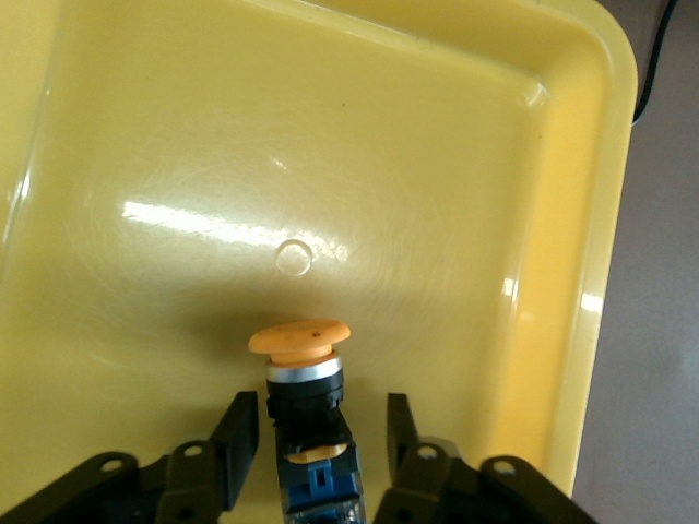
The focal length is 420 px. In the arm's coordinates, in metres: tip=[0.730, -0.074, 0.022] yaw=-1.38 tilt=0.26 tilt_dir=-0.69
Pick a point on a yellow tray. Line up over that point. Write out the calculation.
Yellow tray: at (399, 168)
Where the gripper would land: (324, 417)
Offset right in the image ≈ 0.037 m
Offset up in the image ≈ 0.104 m
Image right, in the arm's axes = (cos(yaw), sin(yaw)) = (cos(-1.38), sin(-1.38)) = (0.190, -0.982)
Image up, in the arm's axes = (-sin(yaw), cos(yaw)) = (0.982, 0.190)
Move = offset right · image right + offset up · image up = 0.037 · (0.190, -0.982) + 0.104 · (0.982, 0.190) = (0.109, -0.017) m
New position = tip + move = (0.730, -0.074) + (0.109, -0.017) = (0.839, -0.091) m
Distance to move = √(0.109² + (-0.017)²) = 0.110 m
Lined up to begin with (within 0.02 m)? 0.110 ≥ 0.02, so no
